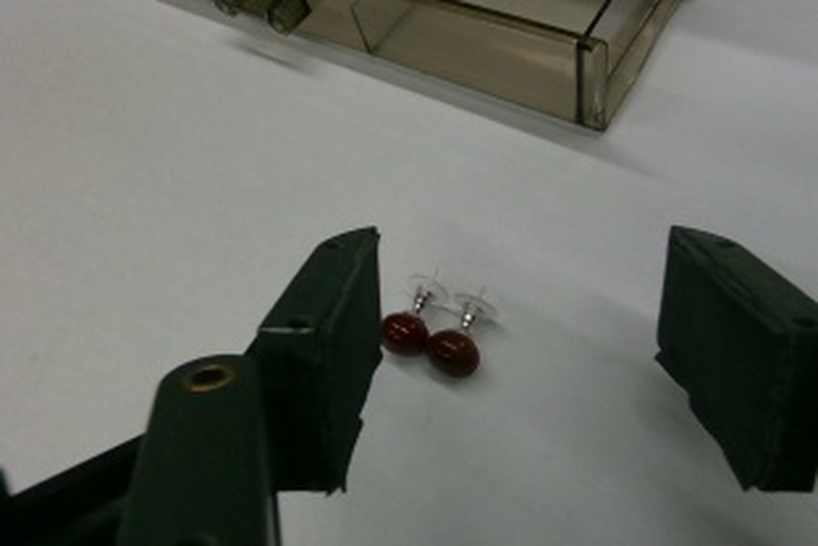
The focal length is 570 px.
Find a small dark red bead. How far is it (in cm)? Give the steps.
Pixel: (449, 347)
Opposite edges: (428, 354), (478, 354)
Size in pixels = 478 - 428 = 50 px
Real size: about 1.0 cm
Depth = focal length * real size / size in pixels = 570 * 1.0 / 50 = 11.4 cm
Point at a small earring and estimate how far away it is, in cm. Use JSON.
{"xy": [405, 326], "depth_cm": 12.2}
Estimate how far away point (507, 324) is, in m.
0.127
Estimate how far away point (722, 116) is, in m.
0.148
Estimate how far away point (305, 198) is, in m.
0.155
